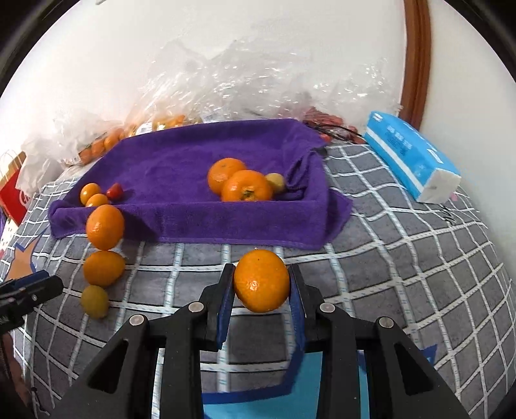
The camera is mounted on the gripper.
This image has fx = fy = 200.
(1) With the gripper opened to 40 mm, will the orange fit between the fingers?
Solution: yes
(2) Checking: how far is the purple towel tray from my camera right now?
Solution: 262 mm
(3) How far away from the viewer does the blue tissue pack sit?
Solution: 180 mm
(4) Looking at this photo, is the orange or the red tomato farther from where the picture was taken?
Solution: the red tomato
